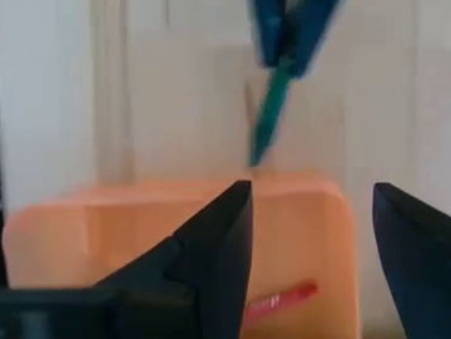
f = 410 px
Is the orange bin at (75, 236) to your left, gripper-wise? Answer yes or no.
Yes
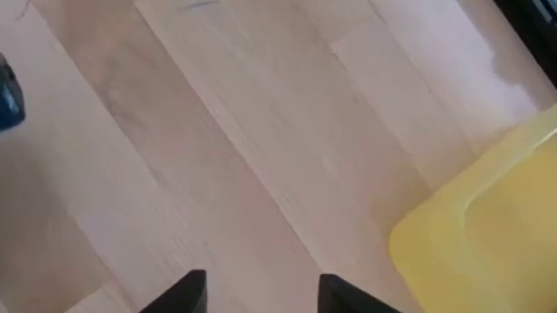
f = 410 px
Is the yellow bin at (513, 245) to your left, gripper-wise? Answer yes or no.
No
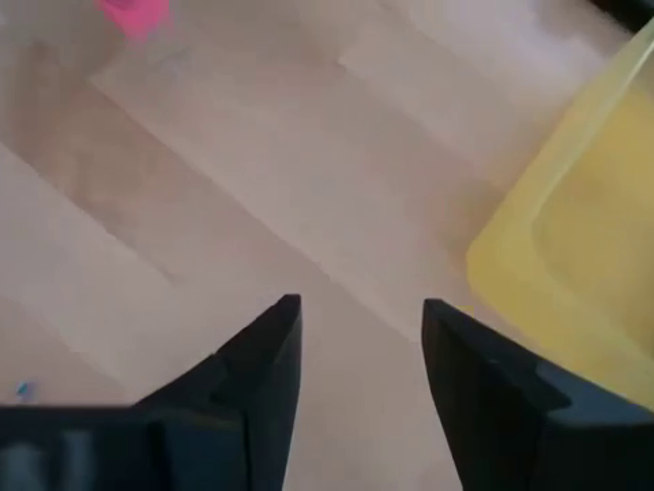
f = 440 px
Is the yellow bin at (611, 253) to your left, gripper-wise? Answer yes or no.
No
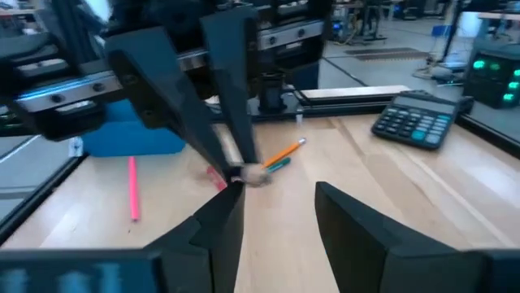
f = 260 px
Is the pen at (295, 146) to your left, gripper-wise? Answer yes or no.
No
